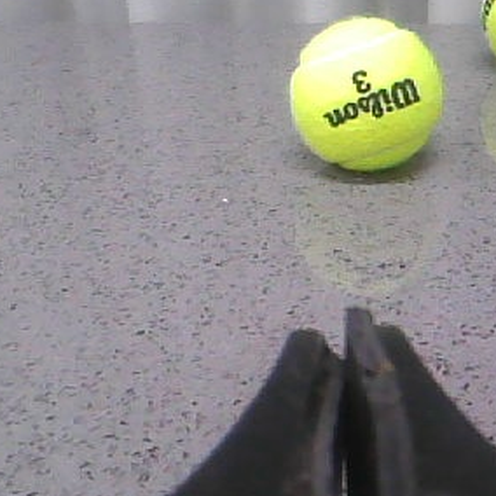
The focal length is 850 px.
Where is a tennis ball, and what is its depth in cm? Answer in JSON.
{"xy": [364, 88], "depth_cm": 35.9}
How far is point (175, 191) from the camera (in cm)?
37.9
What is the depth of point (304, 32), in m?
0.639
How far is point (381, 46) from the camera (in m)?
0.366
